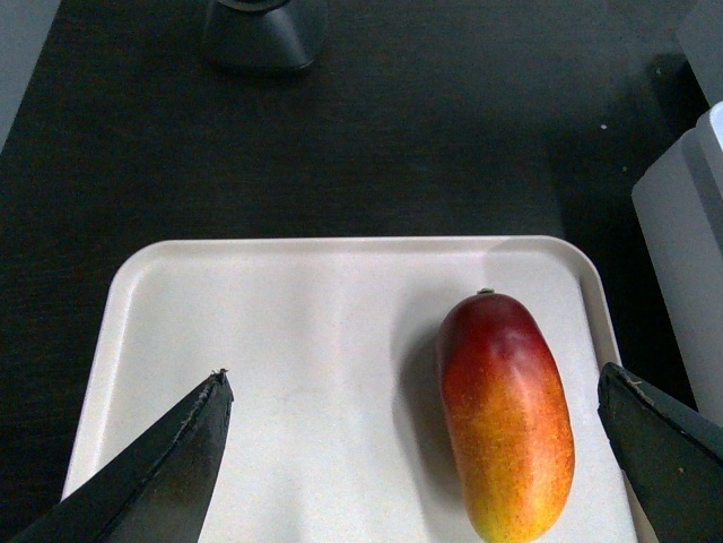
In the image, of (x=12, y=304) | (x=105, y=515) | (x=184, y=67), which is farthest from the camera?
(x=184, y=67)

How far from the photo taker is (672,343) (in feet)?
0.891

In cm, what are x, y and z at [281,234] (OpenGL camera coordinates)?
(-5.9, 3.2, -30.0)

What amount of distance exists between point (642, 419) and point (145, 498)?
0.291 ft

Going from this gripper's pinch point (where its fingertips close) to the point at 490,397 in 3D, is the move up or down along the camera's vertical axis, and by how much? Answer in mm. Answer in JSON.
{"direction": "down", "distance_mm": 29}

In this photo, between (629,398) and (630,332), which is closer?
(629,398)

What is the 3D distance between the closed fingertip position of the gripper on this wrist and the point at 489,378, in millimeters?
119

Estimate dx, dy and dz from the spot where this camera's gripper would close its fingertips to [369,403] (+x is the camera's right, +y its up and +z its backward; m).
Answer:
(-0.009, -0.045, -0.156)

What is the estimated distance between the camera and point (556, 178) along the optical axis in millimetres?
320

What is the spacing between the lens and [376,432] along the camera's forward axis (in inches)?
9.85

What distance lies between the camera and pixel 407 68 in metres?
0.363

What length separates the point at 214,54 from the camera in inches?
13.53

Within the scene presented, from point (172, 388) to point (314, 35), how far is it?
10.92 inches

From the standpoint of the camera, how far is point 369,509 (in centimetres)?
23.5

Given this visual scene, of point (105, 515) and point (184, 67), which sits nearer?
point (105, 515)

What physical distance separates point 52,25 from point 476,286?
41.0cm

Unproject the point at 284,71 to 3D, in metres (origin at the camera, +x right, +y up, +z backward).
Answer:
(-0.067, 0.164, -0.350)

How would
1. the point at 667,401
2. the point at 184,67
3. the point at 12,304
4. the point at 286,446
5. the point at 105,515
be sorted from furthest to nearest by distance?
the point at 184,67 > the point at 12,304 > the point at 286,446 > the point at 667,401 > the point at 105,515

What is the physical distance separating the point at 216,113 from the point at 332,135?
9.1cm

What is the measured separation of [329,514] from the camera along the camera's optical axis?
0.769ft

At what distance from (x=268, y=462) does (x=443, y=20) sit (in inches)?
14.58

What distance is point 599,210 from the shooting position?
1.017ft

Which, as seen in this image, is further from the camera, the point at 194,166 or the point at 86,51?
the point at 86,51

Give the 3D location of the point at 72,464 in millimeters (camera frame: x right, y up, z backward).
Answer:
(-154, -94, -233)

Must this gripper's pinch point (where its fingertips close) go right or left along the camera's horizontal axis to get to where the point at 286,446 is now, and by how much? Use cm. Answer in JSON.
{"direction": "left", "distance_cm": 5.5}

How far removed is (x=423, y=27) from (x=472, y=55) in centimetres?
5.1

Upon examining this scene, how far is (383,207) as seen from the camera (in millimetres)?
309
